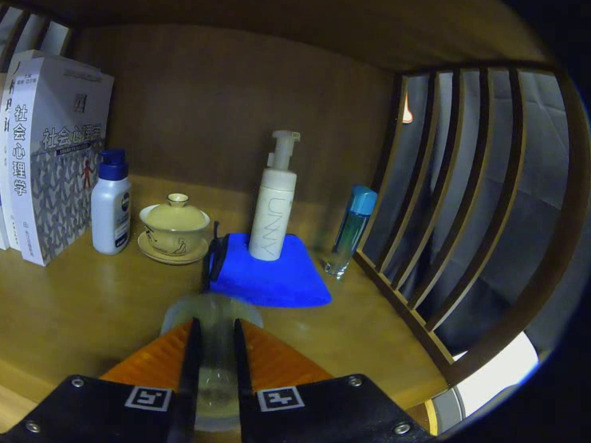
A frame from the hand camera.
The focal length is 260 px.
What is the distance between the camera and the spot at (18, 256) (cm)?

16.2 cm.

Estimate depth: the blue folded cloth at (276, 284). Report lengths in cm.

26.8 cm.

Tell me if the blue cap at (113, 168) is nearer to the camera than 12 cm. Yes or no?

No.

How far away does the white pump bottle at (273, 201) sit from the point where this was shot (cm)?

29.7 cm.

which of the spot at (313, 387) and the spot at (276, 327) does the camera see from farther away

The spot at (276, 327).

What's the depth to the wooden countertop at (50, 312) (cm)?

13.4 cm.

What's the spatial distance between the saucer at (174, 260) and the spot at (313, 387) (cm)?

23.4 cm.

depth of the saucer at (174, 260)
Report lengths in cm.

25.9 cm.

